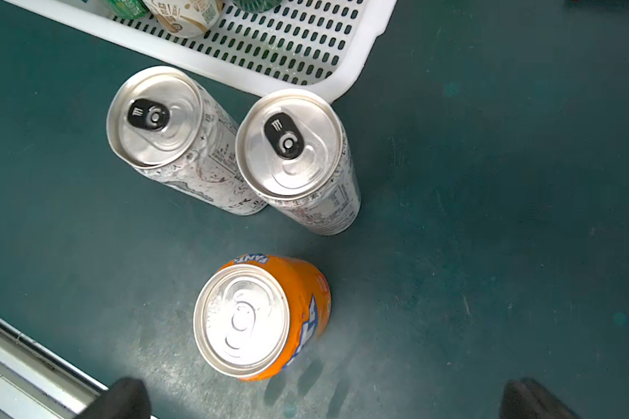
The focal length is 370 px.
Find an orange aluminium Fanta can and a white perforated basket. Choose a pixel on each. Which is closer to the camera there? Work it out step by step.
Orange aluminium Fanta can: pixel (264, 303), depth ≈ 20.0 cm
White perforated basket: pixel (308, 42), depth ≈ 36.0 cm
Compare the depths: 20.0 < 36.0
Answer: orange aluminium Fanta can
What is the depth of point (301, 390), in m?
0.30
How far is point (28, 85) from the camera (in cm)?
39.9
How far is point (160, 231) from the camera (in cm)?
34.3
